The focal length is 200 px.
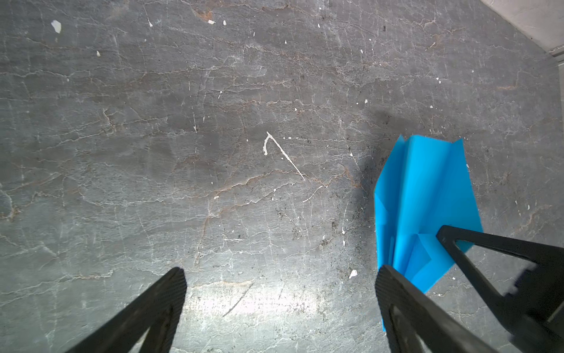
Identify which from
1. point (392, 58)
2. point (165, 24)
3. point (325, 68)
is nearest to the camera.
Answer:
point (165, 24)

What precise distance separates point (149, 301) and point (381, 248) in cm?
22.0

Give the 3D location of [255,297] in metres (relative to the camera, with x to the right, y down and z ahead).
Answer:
(-0.027, 0.127, 0.206)

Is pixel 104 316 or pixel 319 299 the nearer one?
pixel 104 316

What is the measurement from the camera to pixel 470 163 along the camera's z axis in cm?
35.1

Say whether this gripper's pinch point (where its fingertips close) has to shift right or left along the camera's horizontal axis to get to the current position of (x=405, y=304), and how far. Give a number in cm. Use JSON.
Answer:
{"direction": "right", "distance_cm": 4.7}

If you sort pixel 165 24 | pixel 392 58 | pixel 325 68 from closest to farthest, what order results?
pixel 165 24 → pixel 325 68 → pixel 392 58

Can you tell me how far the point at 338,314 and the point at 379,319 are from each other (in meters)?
0.066

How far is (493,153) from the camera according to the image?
37.8 cm

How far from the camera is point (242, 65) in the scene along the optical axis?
0.730 ft

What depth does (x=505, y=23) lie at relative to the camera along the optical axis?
0.441 m

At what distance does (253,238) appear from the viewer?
0.690 ft

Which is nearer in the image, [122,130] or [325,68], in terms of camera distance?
[122,130]

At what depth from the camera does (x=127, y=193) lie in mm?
176

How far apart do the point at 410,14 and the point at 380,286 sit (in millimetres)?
411

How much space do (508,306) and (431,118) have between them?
260 millimetres

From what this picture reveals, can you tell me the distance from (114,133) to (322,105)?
0.727ft

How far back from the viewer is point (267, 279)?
212 mm

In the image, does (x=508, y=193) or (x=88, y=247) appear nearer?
(x=88, y=247)

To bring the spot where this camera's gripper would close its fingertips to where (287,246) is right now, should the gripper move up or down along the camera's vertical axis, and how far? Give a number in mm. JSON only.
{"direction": "down", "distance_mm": 32}

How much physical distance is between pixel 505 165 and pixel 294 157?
1.502ft

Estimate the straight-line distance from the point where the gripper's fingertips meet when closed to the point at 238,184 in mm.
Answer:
129

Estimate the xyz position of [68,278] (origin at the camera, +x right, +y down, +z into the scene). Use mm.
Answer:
(-171, 83, 158)

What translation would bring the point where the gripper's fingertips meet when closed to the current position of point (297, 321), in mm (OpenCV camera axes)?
(18, 108, 124)

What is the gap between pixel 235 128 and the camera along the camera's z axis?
21.4cm

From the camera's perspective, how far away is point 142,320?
2.67 inches

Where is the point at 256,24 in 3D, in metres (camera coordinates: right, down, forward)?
(-0.030, -0.157, 0.233)
